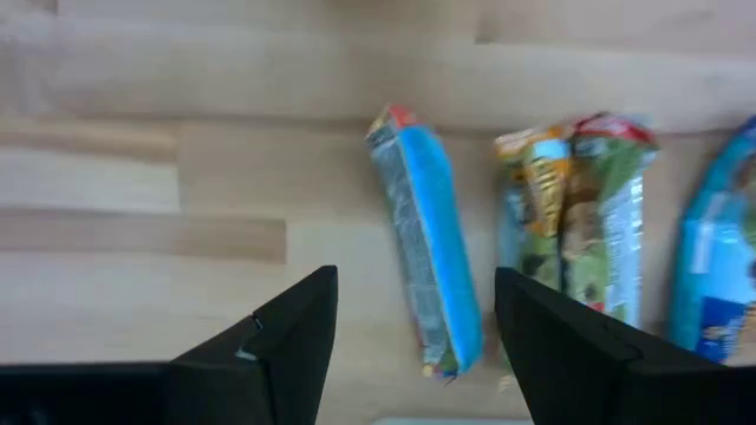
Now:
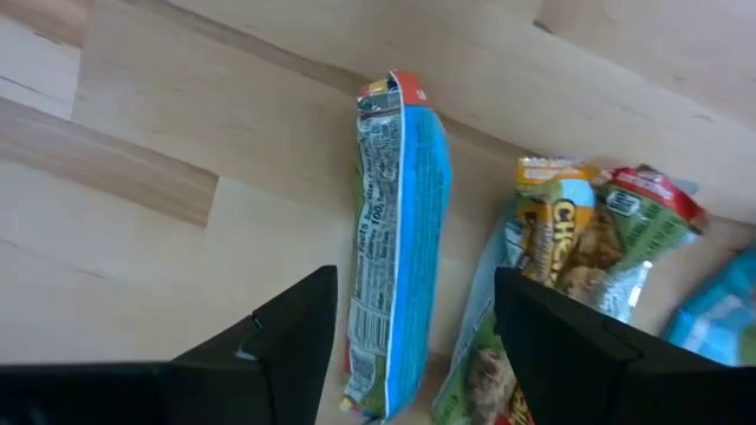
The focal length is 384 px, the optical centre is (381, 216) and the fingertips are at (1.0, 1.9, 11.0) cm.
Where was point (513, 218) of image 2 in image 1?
[510, 184]
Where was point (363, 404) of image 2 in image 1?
[441, 366]
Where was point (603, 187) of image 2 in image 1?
[571, 139]
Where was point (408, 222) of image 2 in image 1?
[427, 211]
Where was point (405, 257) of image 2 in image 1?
[434, 238]
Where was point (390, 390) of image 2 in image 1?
[456, 348]
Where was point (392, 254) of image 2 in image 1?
[423, 238]
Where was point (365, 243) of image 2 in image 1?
[403, 237]
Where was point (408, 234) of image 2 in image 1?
[430, 220]
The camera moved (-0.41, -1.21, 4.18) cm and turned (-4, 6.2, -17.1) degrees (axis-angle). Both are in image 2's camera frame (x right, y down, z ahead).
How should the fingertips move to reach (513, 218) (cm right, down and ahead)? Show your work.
In image 1: (510, 184)
Lens distortion: small
With the camera's turn undone = (510, 184) rotated by (4, -6.2, 17.1) degrees = (474, 191)
Disparity in x = 474 − 513 = -39 px
Pixels from centre = 474 − 381 = 93 px
Depth = (focal length × move right − pixels from centre × move ahead) / disparity = (384 × (-0.41) − 93 × 4.18) / (-39) = (-157.44 − 388.74) / (-39) = -546.18 / (-39) = 14.0 cm
Right of the camera = (x − centre x) × depth / focal length = (513 − 381) × 14.0 / 384 = 4.8 cm
Down from the camera = (y − centre y) × depth / focal length = (218 − 216) × 14.0 / 384 = 0.1 cm
Offset = (right, down, depth) − fingertips = (4.8, 0.1, 14.0) − (1.0, 1.9, 11.0) = (3.8, -1.8, 3.0) cm
Between the fingers? no
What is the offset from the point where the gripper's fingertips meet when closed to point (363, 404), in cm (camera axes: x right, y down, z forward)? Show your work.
In image 1: (441, 366)
Lens distortion: small
With the camera's turn undone = (441, 366) rotated by (4, -6.2, 17.1) degrees = (357, 340)
Disparity in y = 340 − 404 = -64 px
Pixels from centre = 340 − 216 = 124 px
Depth = (focal length × move down − pixels from centre × move ahead) / disparity = (384 × (-1.21) − 124 × 4.18) / (-64) = (-464.64 − 518.32) / (-64) = -982.96 / (-64) = 15.4 cm
Right of the camera = (x − centre x) × depth / focal length = (363 − 381) × 15.4 / 384 = -0.7 cm
Down from the camera = (y − centre y) × depth / focal length = (404 − 216) × 15.4 / 384 = 7.5 cm
Offset = (right, down, depth) − fingertips = (-0.7, 7.5, 15.4) − (1.0, 1.9, 11.0) = (-1.7, 5.6, 4.4) cm
Between the fingers? no
